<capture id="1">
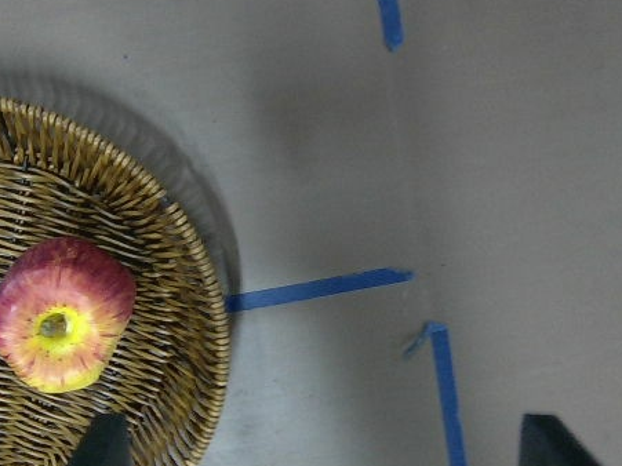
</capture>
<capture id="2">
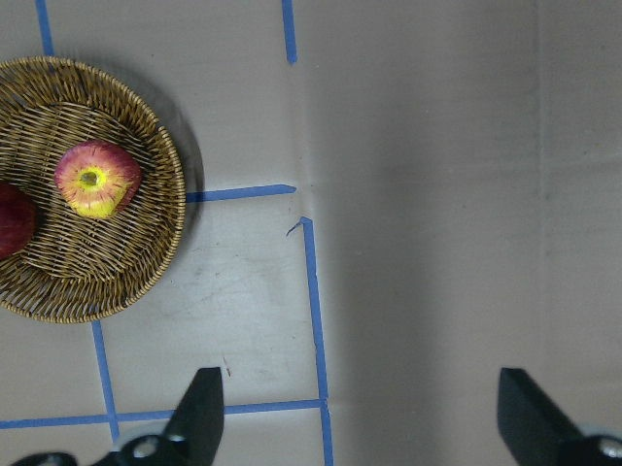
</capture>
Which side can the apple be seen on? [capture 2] left
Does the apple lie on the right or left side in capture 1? left
